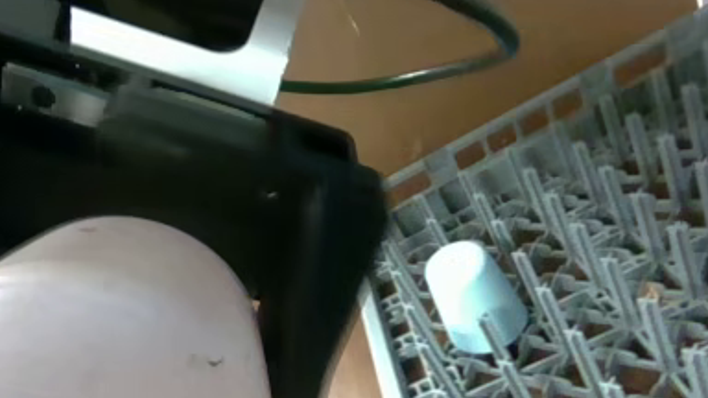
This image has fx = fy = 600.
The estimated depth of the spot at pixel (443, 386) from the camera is 21.9 inches.
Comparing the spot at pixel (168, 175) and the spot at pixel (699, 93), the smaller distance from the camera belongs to the spot at pixel (168, 175).
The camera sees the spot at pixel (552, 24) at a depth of 34.3 inches.
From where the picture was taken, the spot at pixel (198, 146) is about 5.2 inches away.
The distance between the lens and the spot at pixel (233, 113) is 5.6 inches.
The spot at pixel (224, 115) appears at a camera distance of 5.5 inches.
